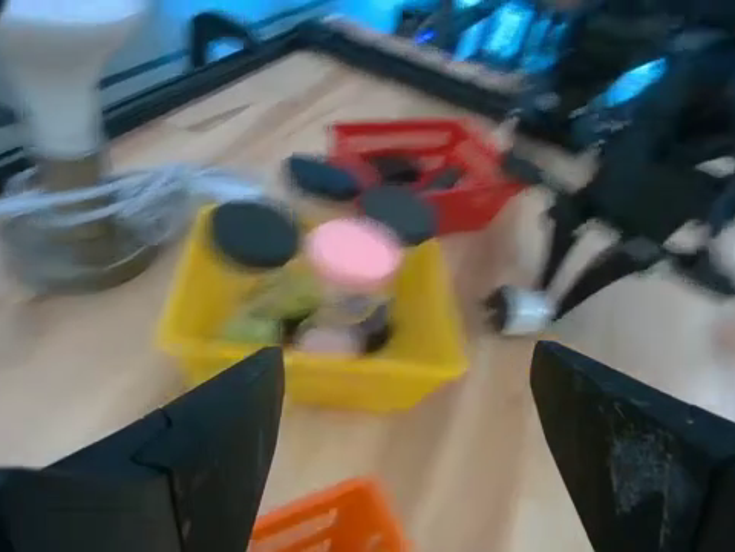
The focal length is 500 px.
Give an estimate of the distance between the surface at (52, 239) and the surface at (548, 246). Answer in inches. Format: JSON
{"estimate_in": 13.2}
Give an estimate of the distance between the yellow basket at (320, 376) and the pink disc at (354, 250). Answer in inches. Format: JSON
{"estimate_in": 2.7}
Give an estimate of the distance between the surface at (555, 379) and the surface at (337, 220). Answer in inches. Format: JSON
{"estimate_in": 6.7}
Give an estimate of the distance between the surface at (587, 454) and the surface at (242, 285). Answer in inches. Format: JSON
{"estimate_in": 8.9}
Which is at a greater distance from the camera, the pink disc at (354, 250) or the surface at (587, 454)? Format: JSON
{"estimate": "pink disc at (354, 250)"}
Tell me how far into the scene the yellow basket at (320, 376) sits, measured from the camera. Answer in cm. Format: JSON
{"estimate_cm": 25.4}
